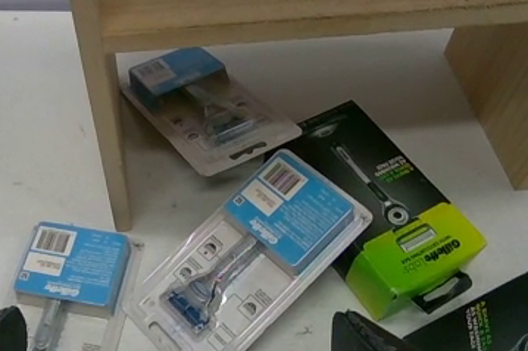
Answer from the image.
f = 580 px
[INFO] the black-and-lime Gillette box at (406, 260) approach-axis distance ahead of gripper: 205 millimeters
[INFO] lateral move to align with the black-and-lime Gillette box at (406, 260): right: 165 millimeters
